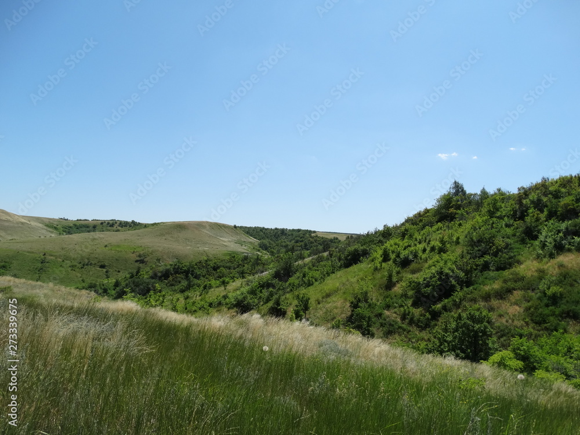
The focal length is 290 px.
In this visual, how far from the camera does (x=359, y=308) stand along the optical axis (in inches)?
755

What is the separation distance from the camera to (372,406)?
282 cm

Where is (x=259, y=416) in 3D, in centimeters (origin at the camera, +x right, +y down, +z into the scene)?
(-25, 161, 233)

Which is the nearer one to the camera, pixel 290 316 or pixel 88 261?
pixel 290 316

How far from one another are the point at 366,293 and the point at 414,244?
8029mm

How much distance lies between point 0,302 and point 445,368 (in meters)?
8.74

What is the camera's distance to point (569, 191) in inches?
824

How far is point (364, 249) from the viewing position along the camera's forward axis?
31500mm

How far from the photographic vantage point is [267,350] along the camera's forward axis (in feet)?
15.4

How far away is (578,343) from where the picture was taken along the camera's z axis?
33.5 feet

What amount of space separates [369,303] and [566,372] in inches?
473

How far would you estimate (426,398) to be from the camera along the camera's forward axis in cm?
318

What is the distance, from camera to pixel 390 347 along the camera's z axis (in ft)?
27.8

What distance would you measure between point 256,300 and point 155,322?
2480 cm

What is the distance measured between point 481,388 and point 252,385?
136 inches

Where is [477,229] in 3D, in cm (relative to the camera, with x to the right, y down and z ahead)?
(1468, 93, 2252)

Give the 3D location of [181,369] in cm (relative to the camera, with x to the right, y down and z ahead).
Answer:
(-122, 171, 324)

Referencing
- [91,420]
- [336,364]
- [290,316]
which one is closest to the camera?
[91,420]

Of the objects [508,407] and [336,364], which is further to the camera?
[336,364]

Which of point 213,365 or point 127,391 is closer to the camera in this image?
point 127,391

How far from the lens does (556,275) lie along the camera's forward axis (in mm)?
15328

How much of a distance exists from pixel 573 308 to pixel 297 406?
16959 millimetres

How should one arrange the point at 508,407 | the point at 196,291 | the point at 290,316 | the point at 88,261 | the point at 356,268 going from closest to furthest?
1. the point at 508,407
2. the point at 290,316
3. the point at 356,268
4. the point at 196,291
5. the point at 88,261
